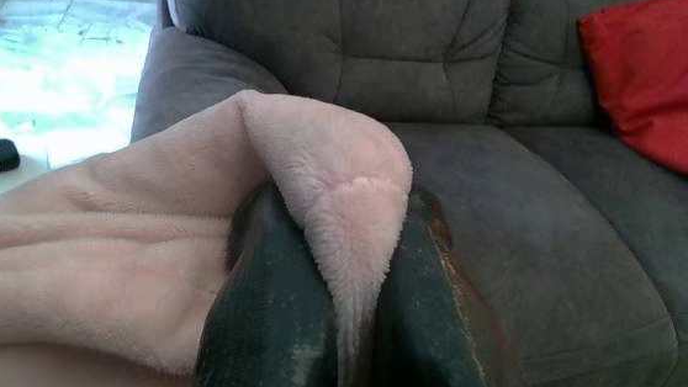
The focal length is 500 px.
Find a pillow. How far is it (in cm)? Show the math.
Location: (634, 42)
Edge pixels: (633, 3), (633, 148)
Size in the image = 148 - 3 = 145 px
Actual size ≈ 30.9 cm
Depth = focal length × actual size / size in the image = 500 × 30.9 / 145 = 106.6 cm
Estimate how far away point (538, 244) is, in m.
0.724
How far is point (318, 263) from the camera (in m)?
0.061
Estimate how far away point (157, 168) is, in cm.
11.0
